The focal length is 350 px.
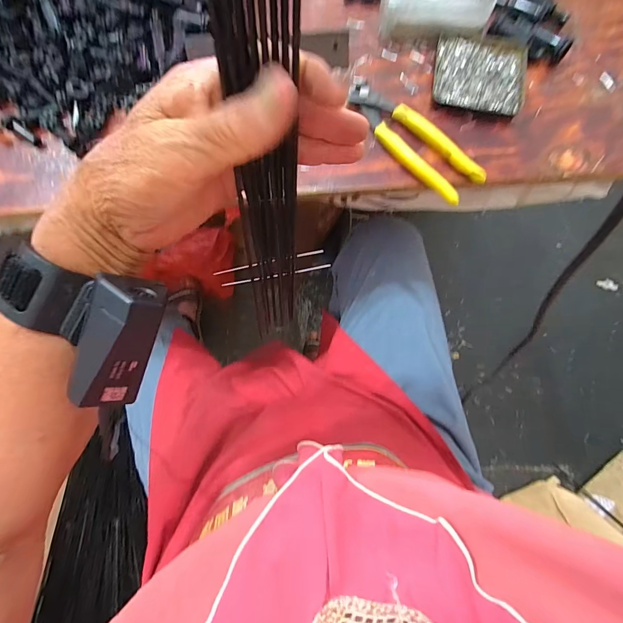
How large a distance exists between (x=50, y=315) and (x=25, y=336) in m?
0.02

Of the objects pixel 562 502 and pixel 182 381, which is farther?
pixel 562 502

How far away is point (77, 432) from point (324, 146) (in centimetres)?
22.8

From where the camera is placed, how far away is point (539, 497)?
86.0 centimetres

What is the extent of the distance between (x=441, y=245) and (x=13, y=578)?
3.609 ft

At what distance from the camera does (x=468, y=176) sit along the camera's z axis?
0.35 meters

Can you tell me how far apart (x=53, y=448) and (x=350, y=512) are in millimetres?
172

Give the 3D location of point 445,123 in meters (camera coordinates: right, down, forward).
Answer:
(0.143, -0.200, 0.369)

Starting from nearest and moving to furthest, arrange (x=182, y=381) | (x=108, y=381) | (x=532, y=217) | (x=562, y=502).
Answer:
(x=108, y=381)
(x=182, y=381)
(x=562, y=502)
(x=532, y=217)

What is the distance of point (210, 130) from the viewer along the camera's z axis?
0.14 m

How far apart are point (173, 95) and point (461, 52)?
0.37m

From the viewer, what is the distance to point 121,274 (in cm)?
19.2

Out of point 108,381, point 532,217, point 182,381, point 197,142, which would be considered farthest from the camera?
point 532,217

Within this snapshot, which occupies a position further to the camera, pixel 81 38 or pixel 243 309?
pixel 243 309

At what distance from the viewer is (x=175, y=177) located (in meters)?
0.15

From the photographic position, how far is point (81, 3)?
0.36 meters

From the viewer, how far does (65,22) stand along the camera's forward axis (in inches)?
14.24

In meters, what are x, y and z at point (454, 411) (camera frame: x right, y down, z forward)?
(0.172, 0.120, 0.417)

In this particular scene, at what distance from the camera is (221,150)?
14.8cm

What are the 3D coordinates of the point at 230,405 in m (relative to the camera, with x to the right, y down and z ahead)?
(-0.109, 0.126, 0.466)

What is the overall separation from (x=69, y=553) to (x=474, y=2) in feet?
4.13

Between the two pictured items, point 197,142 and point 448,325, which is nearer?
point 197,142

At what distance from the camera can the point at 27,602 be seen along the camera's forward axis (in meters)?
0.20
